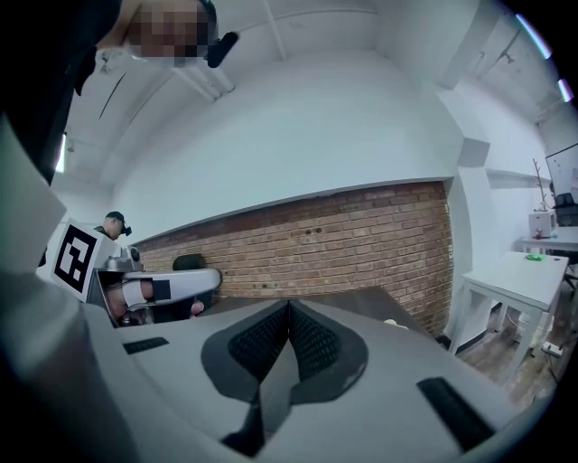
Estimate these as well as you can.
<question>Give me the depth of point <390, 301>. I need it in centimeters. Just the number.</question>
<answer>56.3</answer>
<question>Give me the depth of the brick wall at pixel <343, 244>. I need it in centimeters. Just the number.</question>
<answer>84.4</answer>
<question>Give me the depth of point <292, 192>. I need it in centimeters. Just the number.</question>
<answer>79.3</answer>
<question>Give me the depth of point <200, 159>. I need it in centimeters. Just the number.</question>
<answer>97.5</answer>
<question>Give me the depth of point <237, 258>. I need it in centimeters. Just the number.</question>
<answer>102.3</answer>
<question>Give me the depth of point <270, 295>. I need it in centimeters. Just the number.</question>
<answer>95.3</answer>
